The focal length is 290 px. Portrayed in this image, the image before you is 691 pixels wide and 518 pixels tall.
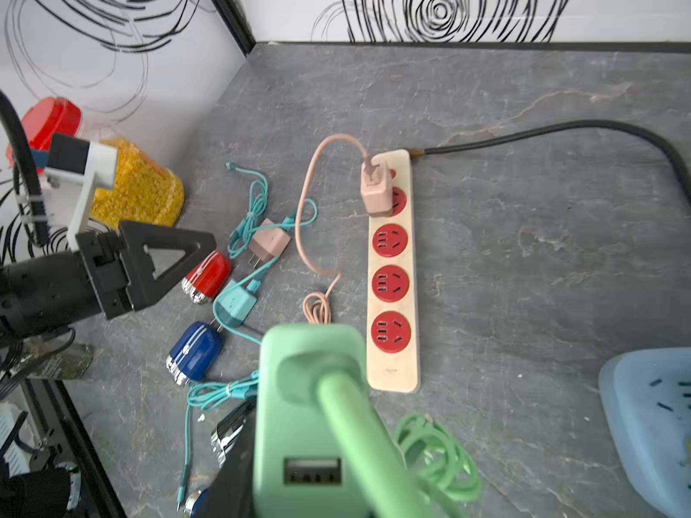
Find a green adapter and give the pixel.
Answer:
[309, 403]

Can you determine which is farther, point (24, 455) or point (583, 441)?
point (24, 455)

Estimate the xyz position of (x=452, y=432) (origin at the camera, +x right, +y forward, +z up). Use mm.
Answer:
(91, 266, -141)

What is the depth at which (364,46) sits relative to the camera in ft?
1.612

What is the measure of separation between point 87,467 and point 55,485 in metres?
0.037

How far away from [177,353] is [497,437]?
34.5 centimetres

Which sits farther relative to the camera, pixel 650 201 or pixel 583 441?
pixel 650 201

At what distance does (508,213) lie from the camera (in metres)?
0.322

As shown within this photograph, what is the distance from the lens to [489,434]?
0.259 metres

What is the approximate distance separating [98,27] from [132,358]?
0.513 m

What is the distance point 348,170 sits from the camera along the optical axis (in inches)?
16.04

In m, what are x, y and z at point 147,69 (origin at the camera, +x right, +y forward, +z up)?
(-0.381, 0.514, 0.341)

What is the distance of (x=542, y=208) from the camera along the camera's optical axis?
0.314 meters

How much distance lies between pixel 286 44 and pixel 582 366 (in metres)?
0.653

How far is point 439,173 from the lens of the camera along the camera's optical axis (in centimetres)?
36.3

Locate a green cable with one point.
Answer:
[359, 449]

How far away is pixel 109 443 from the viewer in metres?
0.362

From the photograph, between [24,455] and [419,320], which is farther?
[24,455]

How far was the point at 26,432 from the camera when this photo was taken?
15.80 inches
